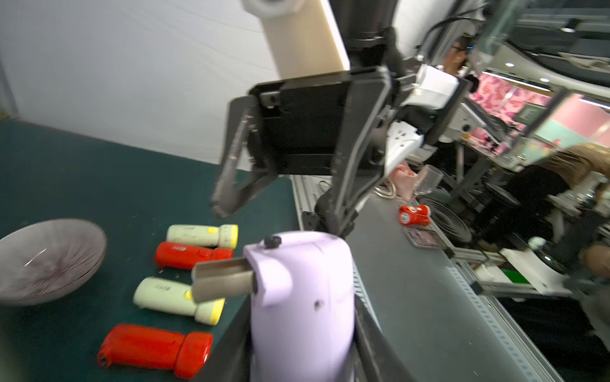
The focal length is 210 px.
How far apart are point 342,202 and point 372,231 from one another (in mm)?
589

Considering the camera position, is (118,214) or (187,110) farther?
(187,110)

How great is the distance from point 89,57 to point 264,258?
0.72 metres

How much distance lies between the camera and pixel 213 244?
1.318 ft

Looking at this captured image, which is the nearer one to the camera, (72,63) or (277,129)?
(277,129)

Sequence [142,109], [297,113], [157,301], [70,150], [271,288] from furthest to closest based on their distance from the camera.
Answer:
[142,109], [70,150], [157,301], [297,113], [271,288]

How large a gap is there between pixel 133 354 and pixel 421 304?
0.55 meters

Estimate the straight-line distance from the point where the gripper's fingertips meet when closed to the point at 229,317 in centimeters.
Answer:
31.3

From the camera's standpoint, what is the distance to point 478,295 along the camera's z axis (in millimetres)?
597

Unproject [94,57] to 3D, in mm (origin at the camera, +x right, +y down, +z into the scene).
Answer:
(-489, -280, 502)

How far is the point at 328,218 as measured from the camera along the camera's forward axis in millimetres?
112

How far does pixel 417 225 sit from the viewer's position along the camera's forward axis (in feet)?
2.47

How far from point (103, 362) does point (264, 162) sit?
30.7 cm

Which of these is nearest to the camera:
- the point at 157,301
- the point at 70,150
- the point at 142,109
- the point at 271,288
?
the point at 271,288

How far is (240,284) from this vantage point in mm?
67

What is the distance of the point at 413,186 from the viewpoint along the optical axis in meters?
0.79

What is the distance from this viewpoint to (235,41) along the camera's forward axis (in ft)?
1.71

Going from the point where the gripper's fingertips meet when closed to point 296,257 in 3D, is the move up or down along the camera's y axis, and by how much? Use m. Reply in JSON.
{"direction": "up", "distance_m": 0.029}

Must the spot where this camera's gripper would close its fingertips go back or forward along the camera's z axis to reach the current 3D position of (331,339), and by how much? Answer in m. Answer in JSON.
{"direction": "back", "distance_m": 0.027}

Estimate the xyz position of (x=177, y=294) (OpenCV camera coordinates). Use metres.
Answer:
(-0.179, 0.149, 0.309)

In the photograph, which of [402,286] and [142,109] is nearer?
[402,286]

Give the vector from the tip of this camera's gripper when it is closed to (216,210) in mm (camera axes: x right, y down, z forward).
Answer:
(-51, -36, 32)

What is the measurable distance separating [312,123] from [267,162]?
0.151 ft

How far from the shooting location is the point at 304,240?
7.8 centimetres

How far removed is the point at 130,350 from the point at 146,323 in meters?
0.05

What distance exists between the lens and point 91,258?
309mm

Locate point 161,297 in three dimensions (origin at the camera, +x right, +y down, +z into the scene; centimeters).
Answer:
(-19.9, 15.0, 30.3)
